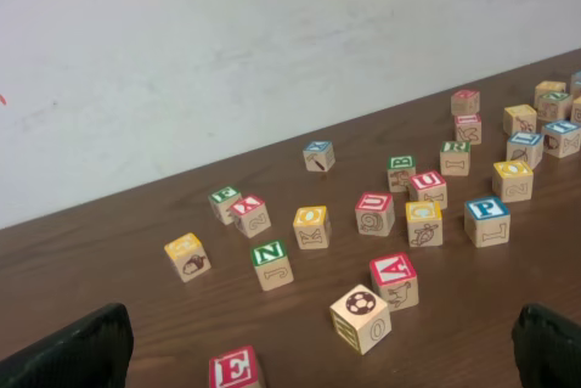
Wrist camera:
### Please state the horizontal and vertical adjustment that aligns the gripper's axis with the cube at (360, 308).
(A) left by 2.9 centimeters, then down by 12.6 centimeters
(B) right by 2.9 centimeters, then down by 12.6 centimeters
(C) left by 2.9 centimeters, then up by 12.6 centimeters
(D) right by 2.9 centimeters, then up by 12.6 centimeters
(B)

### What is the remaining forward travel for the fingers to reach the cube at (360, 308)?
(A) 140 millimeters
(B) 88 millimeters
(A)

